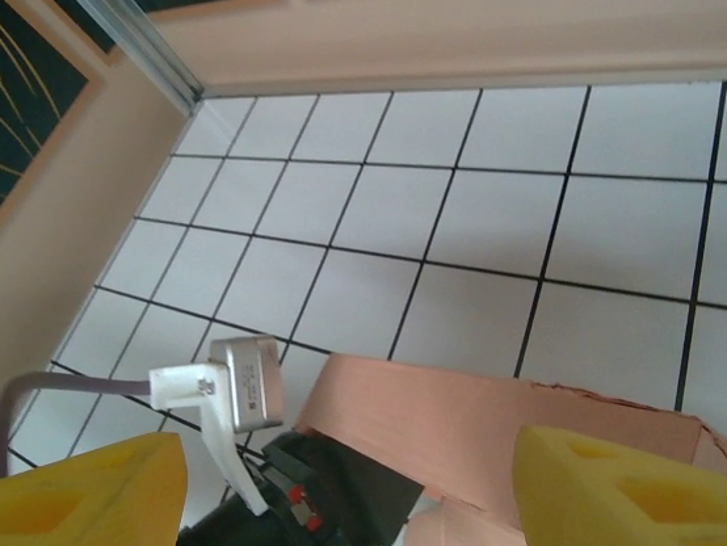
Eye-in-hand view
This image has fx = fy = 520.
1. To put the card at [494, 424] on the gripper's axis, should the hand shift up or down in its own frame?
Move down.
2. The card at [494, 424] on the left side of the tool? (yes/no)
no
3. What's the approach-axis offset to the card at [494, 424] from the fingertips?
Still 47 mm.
